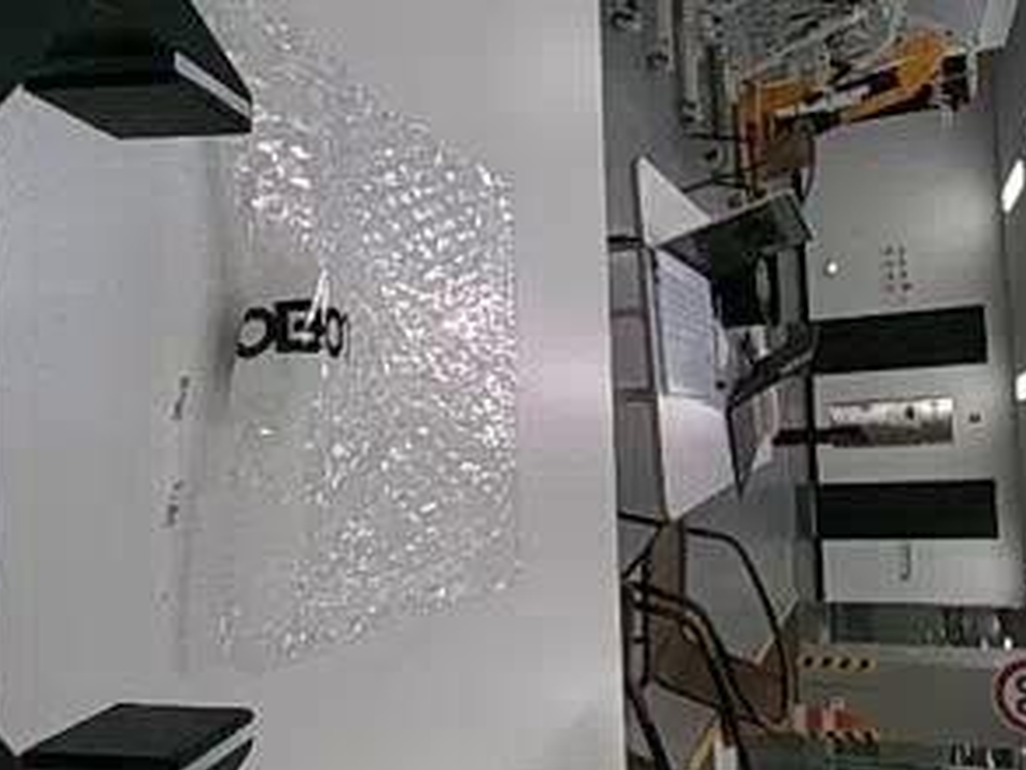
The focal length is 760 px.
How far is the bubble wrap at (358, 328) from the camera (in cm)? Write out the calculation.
Real size ≈ 25.2 cm
Endpoints: (348, 638), (367, 88)
Apparent size = √((367 - 348)² + (638 - 88)²) = 550 px
Distance from the camera = focal length × real size / apparent size = 760 × 25.2 / 550 = 34.8 cm
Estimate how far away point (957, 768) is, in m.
7.041
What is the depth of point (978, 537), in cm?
675.6
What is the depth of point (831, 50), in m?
5.008
